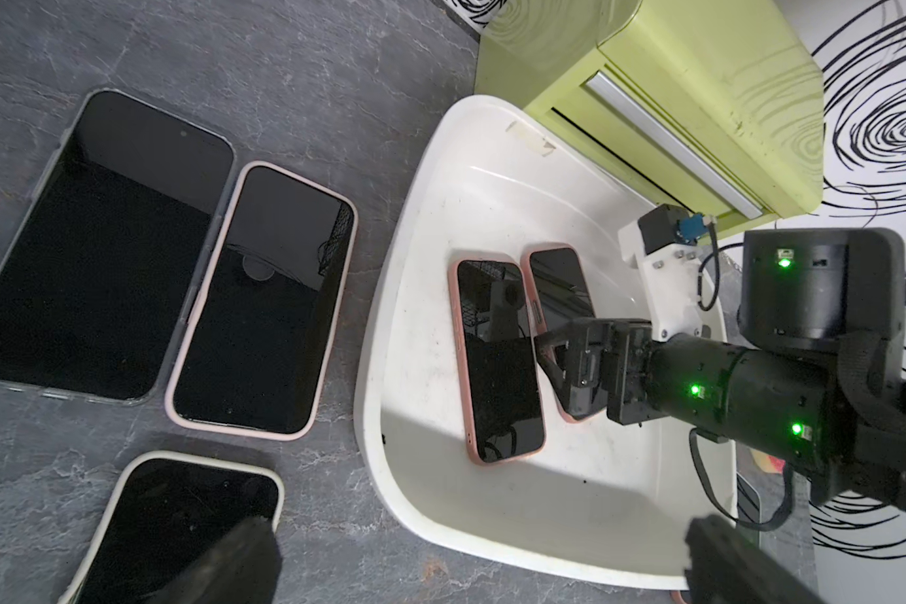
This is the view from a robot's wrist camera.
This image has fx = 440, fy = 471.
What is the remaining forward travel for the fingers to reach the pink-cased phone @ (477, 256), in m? 0.279 meters.
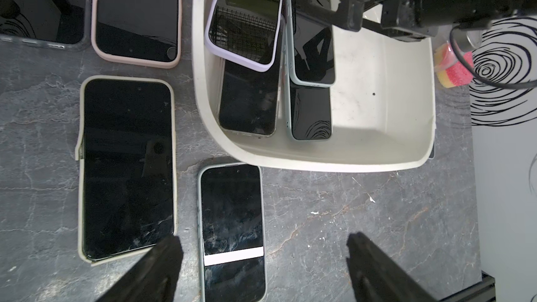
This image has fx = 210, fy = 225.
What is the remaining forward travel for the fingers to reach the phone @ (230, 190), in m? 0.118 meters.
